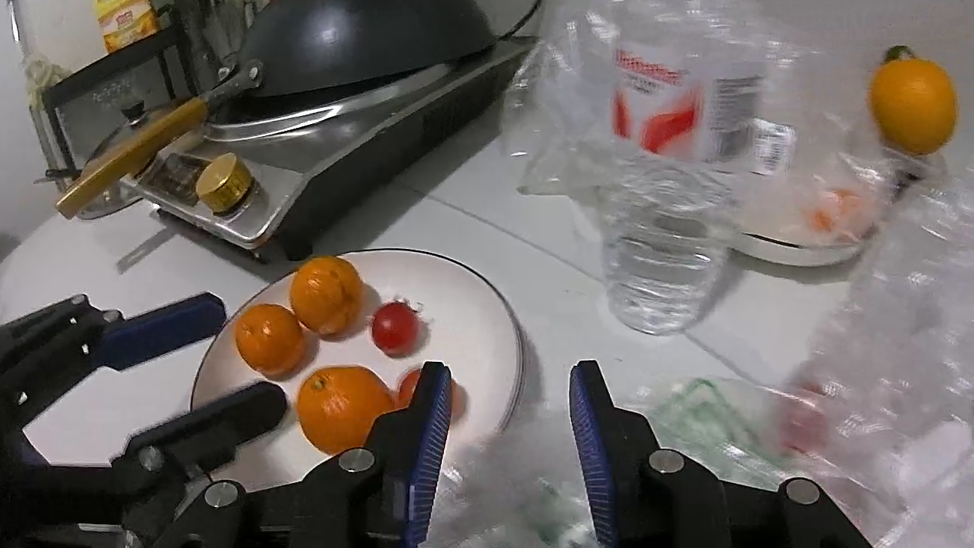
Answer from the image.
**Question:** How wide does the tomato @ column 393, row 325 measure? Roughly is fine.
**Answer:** 3 cm

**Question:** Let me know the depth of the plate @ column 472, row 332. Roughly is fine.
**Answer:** 24 cm

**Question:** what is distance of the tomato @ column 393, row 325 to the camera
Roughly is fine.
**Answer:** 23 cm

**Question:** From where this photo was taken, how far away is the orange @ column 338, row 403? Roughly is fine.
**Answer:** 17 cm

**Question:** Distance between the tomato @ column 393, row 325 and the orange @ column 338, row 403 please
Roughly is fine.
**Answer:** 6 cm

